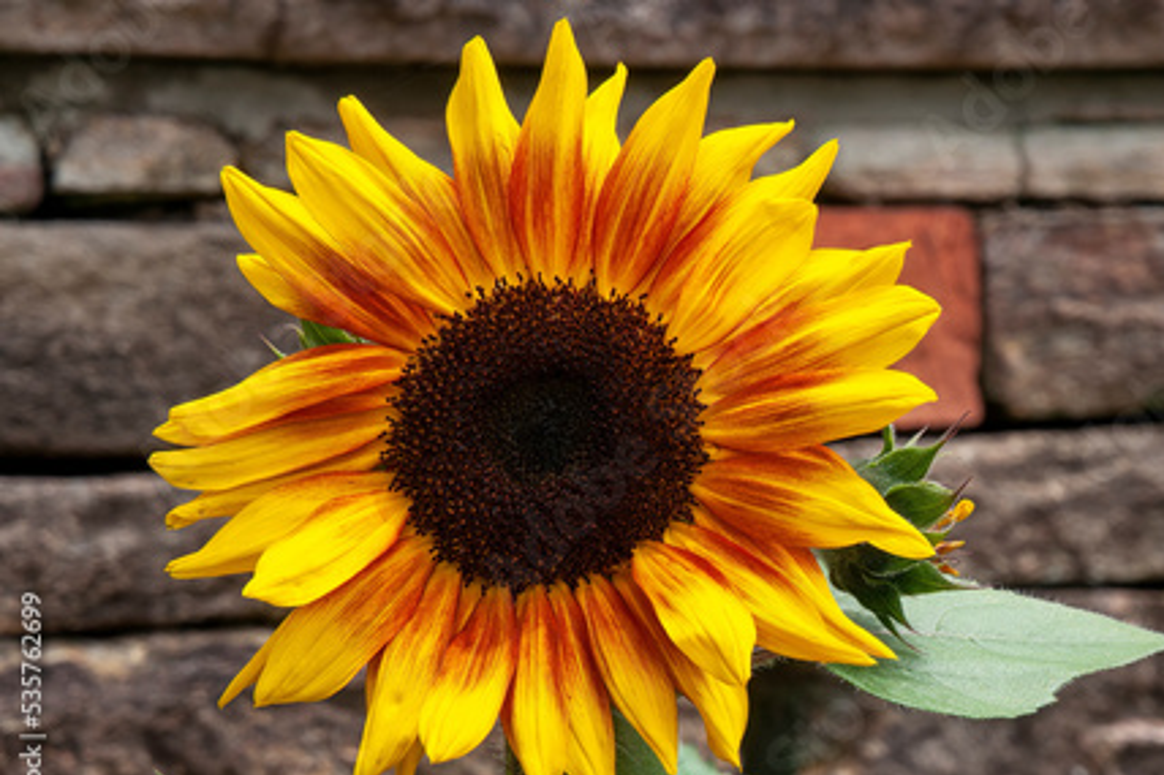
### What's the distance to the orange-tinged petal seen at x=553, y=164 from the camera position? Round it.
It's roughly 40 centimetres from the lens.

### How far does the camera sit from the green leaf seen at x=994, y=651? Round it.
Depth: 41 centimetres.

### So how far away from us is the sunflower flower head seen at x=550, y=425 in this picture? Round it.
41 centimetres, roughly.

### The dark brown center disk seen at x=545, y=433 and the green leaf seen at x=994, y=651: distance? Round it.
Straight line: 10 centimetres.

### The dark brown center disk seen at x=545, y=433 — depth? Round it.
Close to 41 centimetres.

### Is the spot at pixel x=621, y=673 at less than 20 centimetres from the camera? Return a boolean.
False

